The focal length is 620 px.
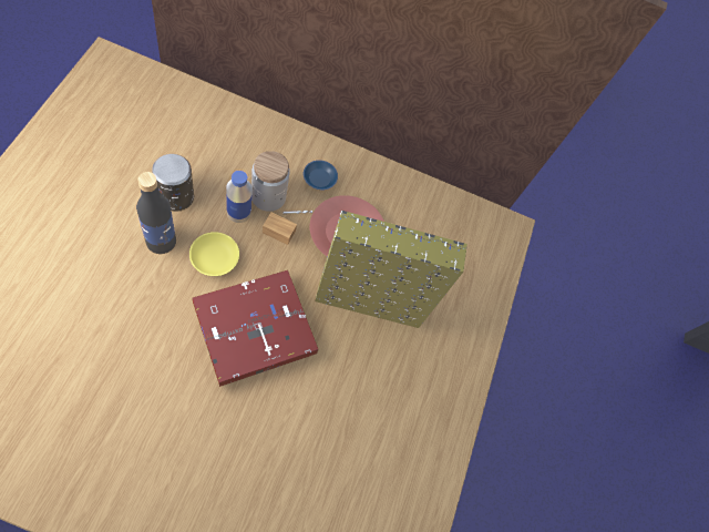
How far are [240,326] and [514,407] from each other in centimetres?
111.4

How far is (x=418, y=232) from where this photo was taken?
3.460 feet

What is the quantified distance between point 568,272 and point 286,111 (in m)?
1.141

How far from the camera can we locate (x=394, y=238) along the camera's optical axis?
41.00 inches

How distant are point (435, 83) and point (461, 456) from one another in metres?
0.890

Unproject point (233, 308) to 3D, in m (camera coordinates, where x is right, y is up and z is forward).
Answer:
(-0.234, -0.082, 1.206)

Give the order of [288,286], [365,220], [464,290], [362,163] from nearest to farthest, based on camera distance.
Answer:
1. [365,220]
2. [288,286]
3. [464,290]
4. [362,163]

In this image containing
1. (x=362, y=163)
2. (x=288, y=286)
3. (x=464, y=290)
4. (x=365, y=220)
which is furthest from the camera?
(x=362, y=163)

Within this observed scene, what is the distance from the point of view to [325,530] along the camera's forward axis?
43.14 inches

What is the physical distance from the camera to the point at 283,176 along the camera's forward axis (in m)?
1.241

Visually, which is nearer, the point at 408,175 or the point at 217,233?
the point at 217,233

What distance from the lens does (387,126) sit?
1.747m

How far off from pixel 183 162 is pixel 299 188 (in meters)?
0.265

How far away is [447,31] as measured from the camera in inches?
55.40

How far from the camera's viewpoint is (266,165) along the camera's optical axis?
1244mm

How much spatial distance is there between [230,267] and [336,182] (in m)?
0.309

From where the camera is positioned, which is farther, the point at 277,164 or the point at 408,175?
the point at 408,175

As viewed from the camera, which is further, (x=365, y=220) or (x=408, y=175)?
(x=408, y=175)

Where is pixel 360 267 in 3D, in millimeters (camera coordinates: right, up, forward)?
(11, -3, 1099)

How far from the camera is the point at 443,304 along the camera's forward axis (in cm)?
132.3

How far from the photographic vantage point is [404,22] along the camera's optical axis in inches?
56.22

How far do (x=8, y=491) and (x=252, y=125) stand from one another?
0.869 m

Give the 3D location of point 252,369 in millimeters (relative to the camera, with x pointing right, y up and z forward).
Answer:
(-191, -193, 1162)
